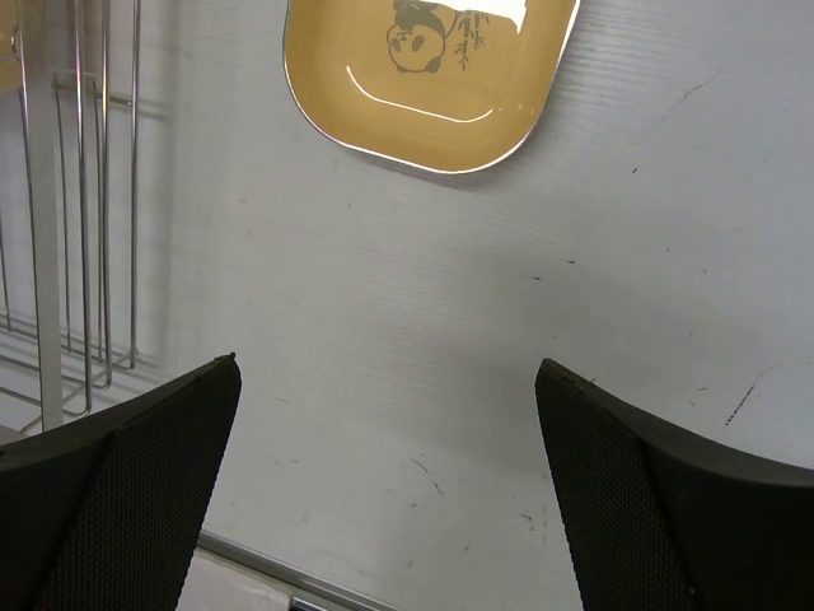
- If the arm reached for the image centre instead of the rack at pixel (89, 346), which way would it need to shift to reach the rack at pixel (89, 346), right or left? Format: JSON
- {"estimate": "left"}
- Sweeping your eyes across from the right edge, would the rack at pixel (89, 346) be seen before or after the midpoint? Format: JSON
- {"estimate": "after"}
